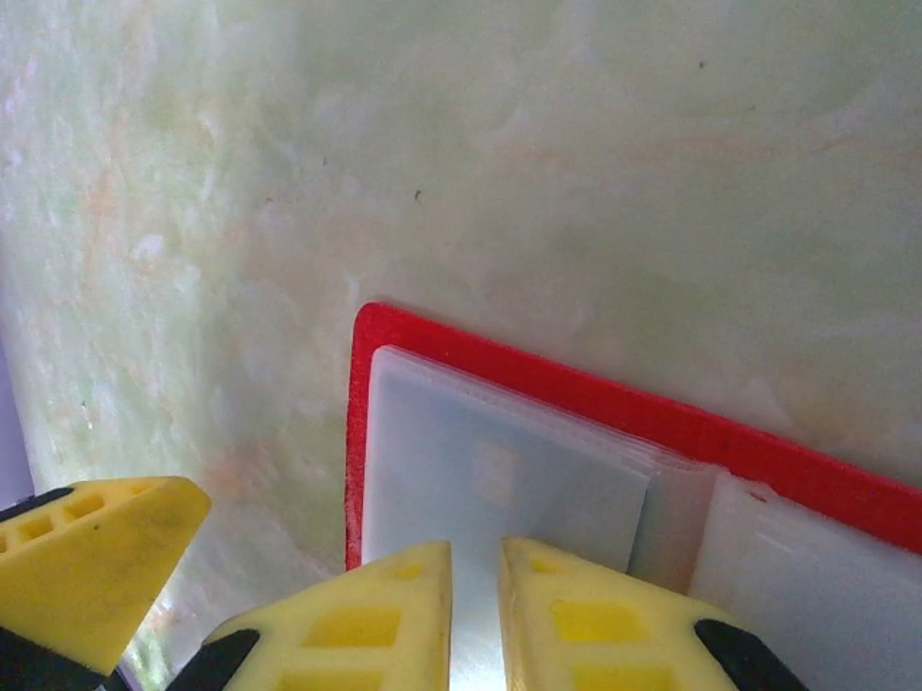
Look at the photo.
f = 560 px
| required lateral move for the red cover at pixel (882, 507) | Right |
